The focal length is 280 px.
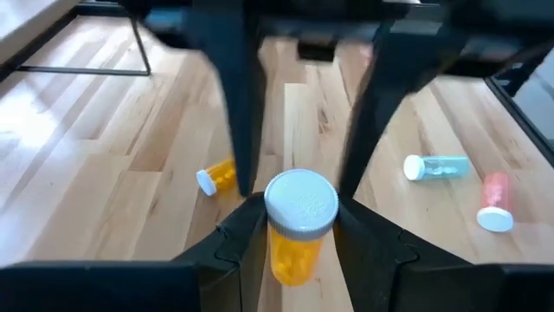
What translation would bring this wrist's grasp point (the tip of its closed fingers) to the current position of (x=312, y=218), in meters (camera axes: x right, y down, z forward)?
(0.001, 0.001, -0.018)

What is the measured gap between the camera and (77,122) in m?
0.36

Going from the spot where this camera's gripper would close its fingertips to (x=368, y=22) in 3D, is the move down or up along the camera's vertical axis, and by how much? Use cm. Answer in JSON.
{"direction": "up", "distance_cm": 7.5}

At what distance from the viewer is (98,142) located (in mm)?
335

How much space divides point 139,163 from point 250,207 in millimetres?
270

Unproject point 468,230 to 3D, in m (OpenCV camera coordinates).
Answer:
(0.187, 0.071, 0.274)

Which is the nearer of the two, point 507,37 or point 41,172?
point 507,37

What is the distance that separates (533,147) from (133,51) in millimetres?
608

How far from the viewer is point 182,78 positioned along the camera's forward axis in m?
0.43

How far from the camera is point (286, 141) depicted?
13.61 inches

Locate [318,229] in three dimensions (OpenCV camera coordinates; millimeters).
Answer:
(12, 22, 89)

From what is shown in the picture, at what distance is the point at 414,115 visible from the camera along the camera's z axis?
386 millimetres

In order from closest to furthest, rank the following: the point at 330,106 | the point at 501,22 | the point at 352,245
the point at 352,245, the point at 501,22, the point at 330,106

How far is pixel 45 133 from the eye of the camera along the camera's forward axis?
34.1 centimetres

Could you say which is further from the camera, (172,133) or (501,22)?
(172,133)

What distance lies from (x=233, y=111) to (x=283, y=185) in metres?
0.04

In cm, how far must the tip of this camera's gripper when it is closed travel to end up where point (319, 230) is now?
2.0

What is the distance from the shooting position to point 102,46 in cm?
48.4

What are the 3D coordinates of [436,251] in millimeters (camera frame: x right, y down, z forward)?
(36, 21, 64)

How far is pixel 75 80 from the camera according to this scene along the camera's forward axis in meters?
0.42

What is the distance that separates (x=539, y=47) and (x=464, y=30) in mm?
28

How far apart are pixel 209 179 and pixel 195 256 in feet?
0.74

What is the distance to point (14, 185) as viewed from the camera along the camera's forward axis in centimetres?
29.0

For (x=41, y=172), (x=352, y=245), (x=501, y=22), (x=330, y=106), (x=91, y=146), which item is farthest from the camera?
(x=330, y=106)

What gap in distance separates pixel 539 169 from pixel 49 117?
24.07 inches

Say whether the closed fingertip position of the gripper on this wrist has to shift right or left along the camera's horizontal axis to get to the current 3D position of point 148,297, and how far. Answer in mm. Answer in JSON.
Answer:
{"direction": "left", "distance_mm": 27}

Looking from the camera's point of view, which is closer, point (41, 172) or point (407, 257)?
point (407, 257)
